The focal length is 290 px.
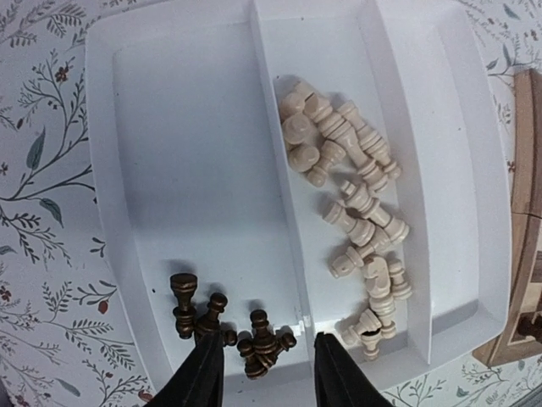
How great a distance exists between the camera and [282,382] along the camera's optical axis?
18.1cm

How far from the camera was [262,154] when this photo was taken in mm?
176

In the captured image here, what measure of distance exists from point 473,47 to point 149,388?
1.161ft

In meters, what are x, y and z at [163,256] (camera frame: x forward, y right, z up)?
(0.172, -0.067, -0.036)

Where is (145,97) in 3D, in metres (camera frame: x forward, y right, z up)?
(0.168, -0.080, 0.066)

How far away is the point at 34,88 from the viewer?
0.160 metres

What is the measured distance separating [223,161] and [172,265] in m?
0.073

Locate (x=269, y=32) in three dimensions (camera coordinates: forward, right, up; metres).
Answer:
(0.173, 0.001, 0.113)

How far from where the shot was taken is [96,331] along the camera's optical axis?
171 millimetres

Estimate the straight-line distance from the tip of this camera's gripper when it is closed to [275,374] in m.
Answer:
0.114

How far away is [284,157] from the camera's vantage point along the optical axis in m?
0.147

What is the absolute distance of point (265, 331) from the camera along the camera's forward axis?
0.170 meters

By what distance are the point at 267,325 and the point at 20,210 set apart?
0.199m

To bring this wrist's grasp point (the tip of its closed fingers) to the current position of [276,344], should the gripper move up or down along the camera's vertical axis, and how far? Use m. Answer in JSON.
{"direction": "down", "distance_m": 0.042}

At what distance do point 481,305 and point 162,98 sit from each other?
300 mm

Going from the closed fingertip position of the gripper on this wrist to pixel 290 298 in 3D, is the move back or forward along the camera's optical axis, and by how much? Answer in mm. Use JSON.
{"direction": "forward", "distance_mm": 87}

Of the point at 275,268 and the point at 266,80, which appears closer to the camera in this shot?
the point at 266,80

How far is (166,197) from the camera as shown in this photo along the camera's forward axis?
17.1cm

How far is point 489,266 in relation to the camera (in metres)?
0.184

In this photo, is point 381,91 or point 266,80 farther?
point 381,91

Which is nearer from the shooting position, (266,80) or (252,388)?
(266,80)

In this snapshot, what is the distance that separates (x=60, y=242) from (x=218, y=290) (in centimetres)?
11.9

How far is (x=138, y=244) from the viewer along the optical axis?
0.558 ft

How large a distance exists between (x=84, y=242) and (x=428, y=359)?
253 mm

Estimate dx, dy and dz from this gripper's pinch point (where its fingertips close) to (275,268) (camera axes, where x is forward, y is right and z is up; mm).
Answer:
(85, 4, 9)
